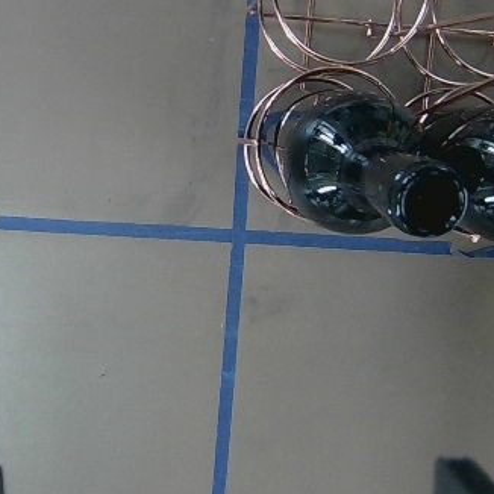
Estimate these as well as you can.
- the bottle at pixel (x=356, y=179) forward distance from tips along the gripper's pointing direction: 0.15 meters
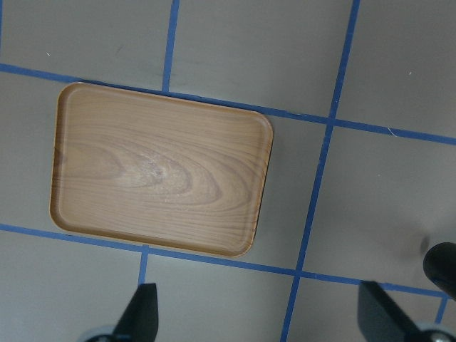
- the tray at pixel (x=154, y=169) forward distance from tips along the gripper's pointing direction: 0.34 meters
